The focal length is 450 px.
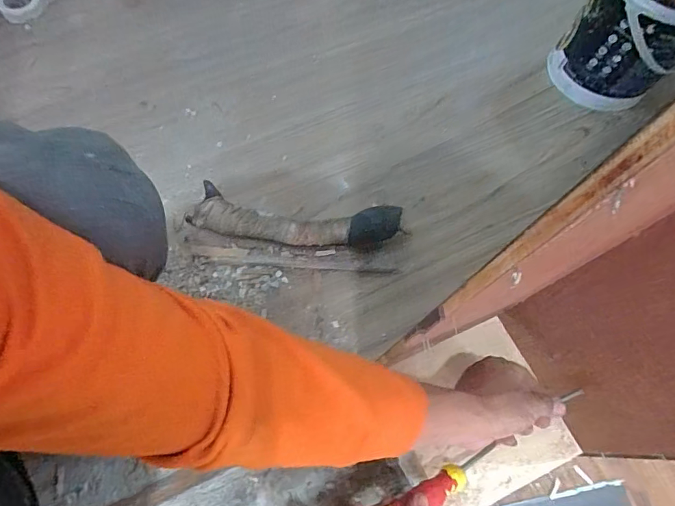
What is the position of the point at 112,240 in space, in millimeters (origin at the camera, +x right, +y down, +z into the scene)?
(-126, -7, 238)

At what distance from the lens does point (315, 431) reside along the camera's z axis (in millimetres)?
319

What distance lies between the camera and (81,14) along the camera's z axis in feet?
2.59

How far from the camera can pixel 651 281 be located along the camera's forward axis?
393mm

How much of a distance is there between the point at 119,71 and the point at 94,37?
104 millimetres

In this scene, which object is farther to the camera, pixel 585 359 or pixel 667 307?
pixel 585 359

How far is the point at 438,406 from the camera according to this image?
0.40 m

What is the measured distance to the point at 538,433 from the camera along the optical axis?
0.55 m

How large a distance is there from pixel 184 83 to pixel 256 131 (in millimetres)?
164

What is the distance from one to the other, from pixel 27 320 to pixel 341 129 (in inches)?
25.48

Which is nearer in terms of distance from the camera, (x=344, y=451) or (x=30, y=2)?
(x=344, y=451)

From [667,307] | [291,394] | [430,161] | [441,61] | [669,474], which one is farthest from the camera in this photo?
[441,61]

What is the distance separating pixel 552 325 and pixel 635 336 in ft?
0.32

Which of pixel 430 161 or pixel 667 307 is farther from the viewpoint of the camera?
pixel 430 161

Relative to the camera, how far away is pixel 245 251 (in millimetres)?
644

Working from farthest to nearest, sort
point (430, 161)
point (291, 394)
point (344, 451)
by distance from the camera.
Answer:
point (430, 161), point (344, 451), point (291, 394)

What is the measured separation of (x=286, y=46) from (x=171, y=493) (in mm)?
733

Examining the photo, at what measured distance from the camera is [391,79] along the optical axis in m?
0.81

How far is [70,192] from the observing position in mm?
228

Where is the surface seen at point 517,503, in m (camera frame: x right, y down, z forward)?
(0.215, 0.304, 0.561)

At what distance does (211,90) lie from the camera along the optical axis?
754mm

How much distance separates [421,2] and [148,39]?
0.54m

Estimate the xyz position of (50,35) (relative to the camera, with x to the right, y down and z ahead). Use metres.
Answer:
(-0.525, -0.397, 0.771)
